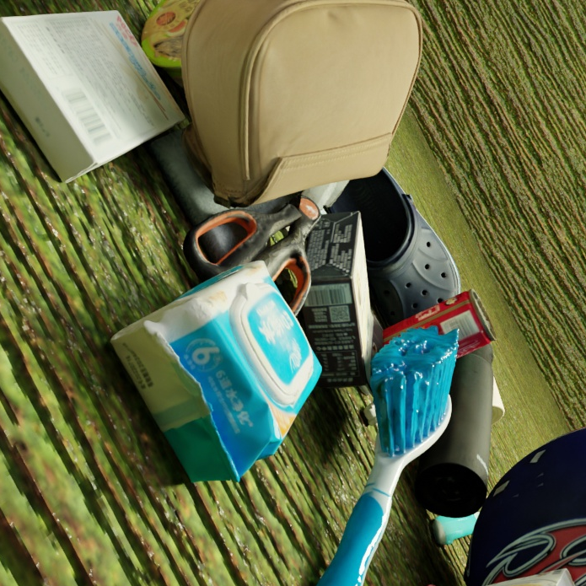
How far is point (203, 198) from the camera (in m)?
0.57
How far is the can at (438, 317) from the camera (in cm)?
72.1
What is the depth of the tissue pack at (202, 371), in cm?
42.7
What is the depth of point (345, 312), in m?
0.61
